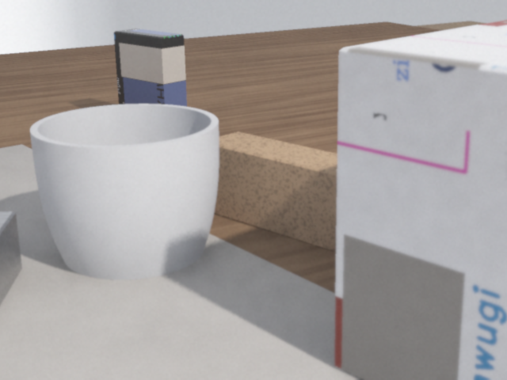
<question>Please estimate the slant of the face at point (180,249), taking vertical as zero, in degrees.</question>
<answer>15°</answer>
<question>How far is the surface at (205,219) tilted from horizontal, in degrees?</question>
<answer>79°</answer>
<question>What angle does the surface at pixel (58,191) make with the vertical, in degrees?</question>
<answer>4°</answer>
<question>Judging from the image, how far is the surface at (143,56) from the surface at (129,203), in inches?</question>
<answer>8.6 in</answer>
